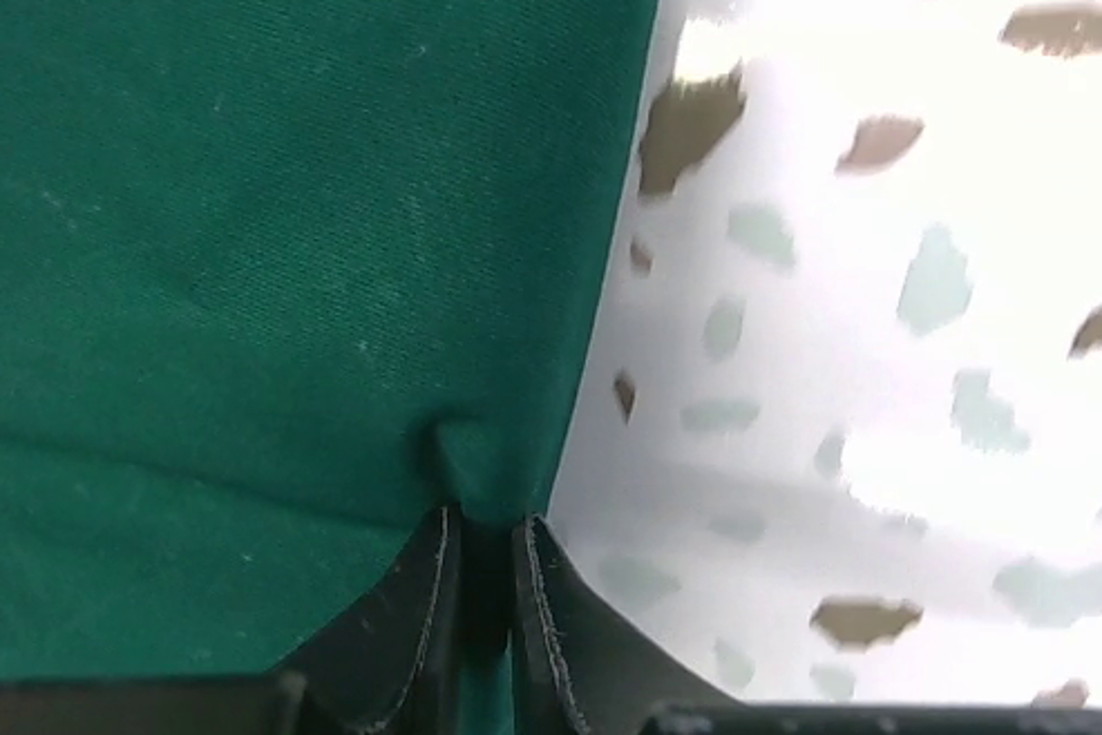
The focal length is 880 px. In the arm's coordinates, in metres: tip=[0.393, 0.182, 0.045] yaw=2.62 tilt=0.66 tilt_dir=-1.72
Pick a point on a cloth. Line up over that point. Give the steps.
Cloth: at (166, 191)
Going straight down, the gripper lands at: (509, 505)
Gap right in the image ≈ -0.065 m
Gap up in the image ≈ 0.056 m
Image right, in the arm's axes = (cos(yaw), sin(yaw)) = (cos(2.62), sin(2.62)) = (-0.867, 0.498)
Image up, in the arm's axes = (-sin(yaw), cos(yaw)) = (-0.498, -0.867)
Move = gap right × image right + gap up × image up = -0.065 × (-0.867, 0.498) + 0.056 × (-0.498, -0.867) = (0.028, -0.081) m
New position = tip + move = (0.393, 0.182) + (0.028, -0.081) = (0.421, 0.101) m
Distance to move = √(0.028² + (-0.081)²) = 0.086 m
Lined up to begin with (within 0.02 m)? 0.086 ≥ 0.02, so no
